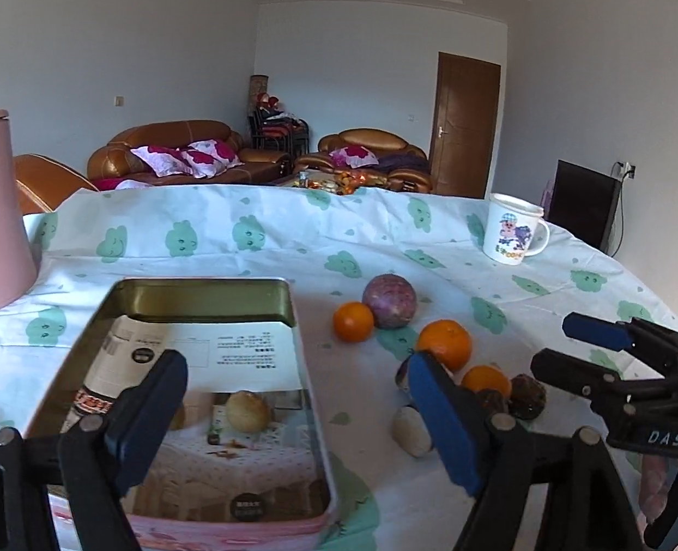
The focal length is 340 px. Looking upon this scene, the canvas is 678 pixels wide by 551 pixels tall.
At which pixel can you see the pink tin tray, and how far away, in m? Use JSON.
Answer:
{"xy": [218, 528], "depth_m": 0.091}

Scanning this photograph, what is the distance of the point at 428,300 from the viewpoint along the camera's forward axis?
0.364 metres

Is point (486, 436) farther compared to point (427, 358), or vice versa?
point (427, 358)

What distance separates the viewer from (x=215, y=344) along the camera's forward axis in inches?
9.88

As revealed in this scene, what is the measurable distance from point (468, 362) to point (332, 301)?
148 millimetres

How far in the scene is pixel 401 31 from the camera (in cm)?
356.0

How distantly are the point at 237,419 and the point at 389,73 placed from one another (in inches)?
183.90

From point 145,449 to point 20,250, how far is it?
0.368 metres

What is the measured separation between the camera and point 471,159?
13.574 feet

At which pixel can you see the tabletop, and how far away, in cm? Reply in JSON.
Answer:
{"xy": [251, 242], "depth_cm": 43.3}

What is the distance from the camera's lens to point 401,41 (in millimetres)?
3624

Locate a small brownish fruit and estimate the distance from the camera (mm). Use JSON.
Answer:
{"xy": [247, 409], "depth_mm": 167}

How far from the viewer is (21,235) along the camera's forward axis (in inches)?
9.91

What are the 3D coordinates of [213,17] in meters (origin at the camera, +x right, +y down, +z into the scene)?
(-1.384, -3.084, 2.878)

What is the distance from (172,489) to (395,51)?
15.792 feet

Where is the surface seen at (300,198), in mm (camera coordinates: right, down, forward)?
(-55, -114, 480)

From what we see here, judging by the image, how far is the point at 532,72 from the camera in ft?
8.588

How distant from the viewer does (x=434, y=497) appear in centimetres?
15.5

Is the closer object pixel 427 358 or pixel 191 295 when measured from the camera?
pixel 427 358

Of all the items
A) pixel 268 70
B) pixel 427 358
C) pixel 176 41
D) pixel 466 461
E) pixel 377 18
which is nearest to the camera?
pixel 466 461
